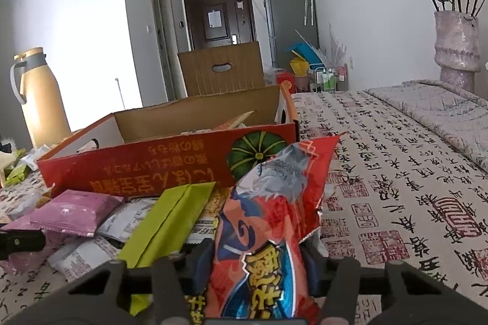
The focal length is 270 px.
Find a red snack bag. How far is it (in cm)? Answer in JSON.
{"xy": [270, 212], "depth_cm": 12.3}
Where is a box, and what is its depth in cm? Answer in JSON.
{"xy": [136, 153], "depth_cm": 25.3}
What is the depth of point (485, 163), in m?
0.24
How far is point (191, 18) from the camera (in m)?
4.09
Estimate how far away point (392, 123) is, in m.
0.42
